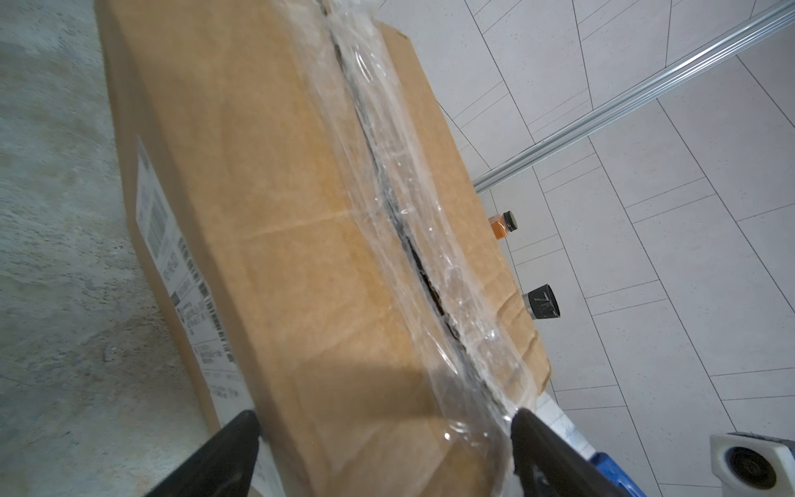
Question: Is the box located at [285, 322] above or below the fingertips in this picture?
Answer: above

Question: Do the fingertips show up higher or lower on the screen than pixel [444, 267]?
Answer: lower

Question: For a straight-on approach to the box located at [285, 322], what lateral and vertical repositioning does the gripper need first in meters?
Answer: left 0.028, up 0.038

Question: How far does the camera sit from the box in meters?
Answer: 0.081

